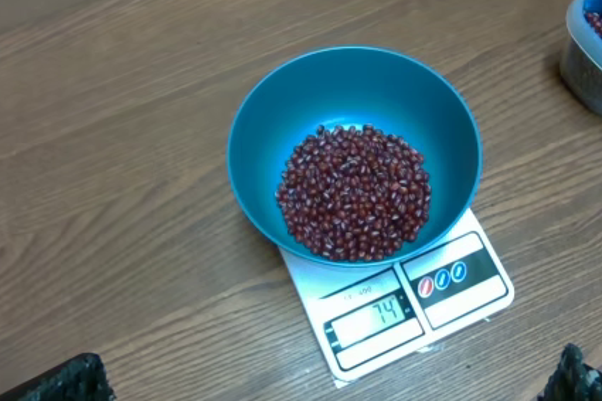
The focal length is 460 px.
Prompt: How far to go forward till I'm level with the round teal-blue bowl at (347, 87)?
Response: The forward distance from the fingertips along the approach axis to the round teal-blue bowl at (347, 87) is 299 millimetres.

Prompt: How far ahead, along the approach direction, is the white scale at (384, 309) from the gripper fingers?
Response: Ignoring sideways offset, the white scale at (384, 309) is ahead of the fingertips along the gripper's pointing direction by 209 millimetres.

Prompt: left/right + up/down from the gripper's centerline to the round teal-blue bowl at (347, 87)
Response: Centering the claw on the round teal-blue bowl at (347, 87) means moving it 10 millimetres to the right and 6 millimetres up.

Prompt: Before grasping the white scale at (384, 309), does the gripper need to go left? Write 1 for yes and 0 for no.
Response: 0

